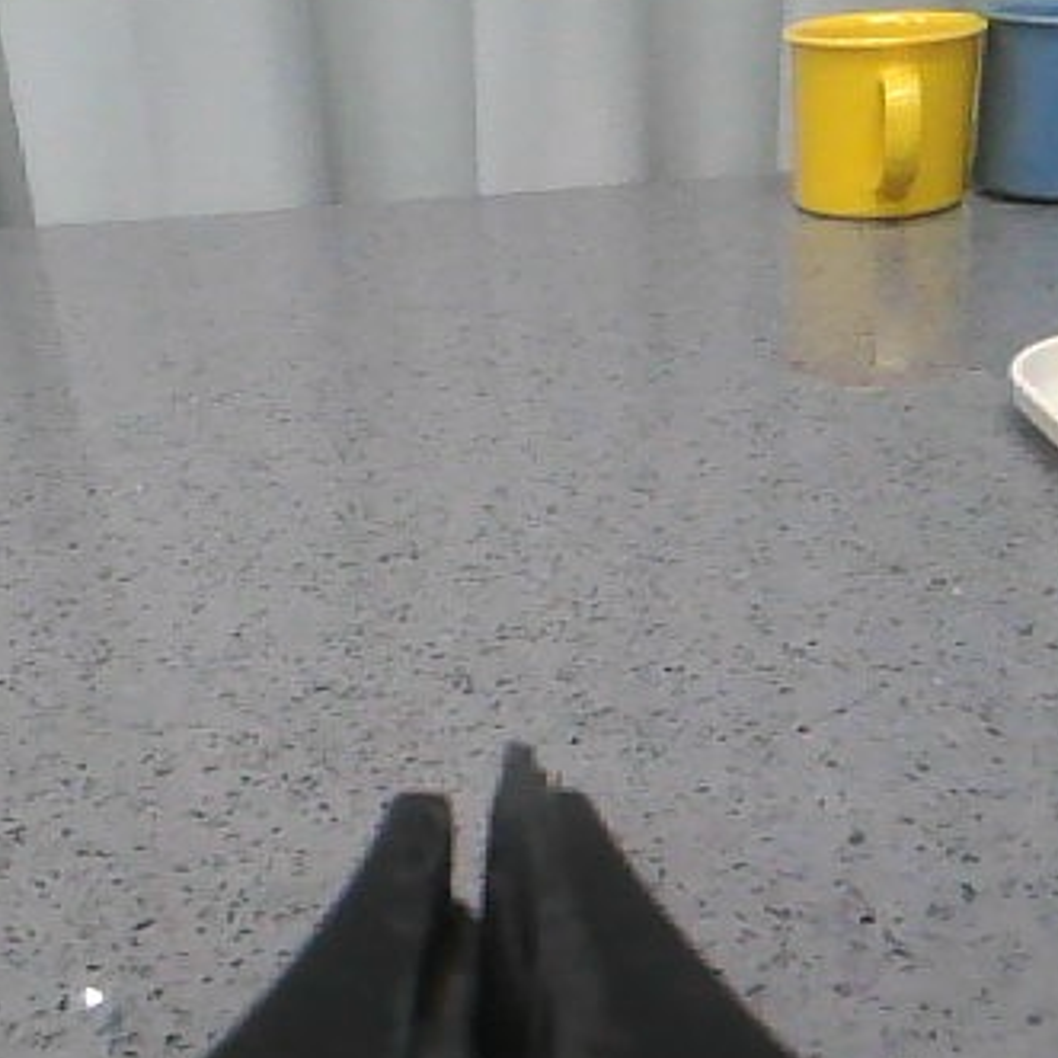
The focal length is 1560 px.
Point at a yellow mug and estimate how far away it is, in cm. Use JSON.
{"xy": [883, 75], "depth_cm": 57.9}
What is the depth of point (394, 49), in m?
0.69
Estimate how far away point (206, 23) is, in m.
0.67
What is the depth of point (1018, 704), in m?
0.28
